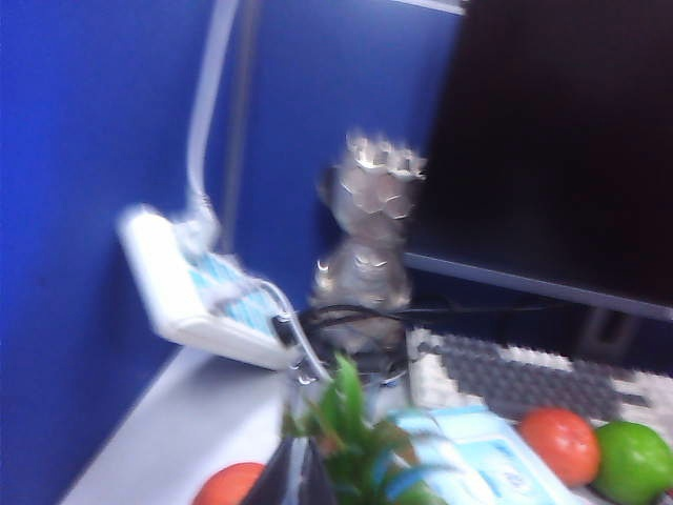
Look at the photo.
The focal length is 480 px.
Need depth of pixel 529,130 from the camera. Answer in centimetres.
45 centimetres

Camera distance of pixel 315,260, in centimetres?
66 centimetres

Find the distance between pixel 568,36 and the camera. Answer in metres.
0.42 metres

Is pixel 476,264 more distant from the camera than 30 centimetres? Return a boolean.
true

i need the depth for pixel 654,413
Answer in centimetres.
56 centimetres

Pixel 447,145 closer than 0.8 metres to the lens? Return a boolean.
true

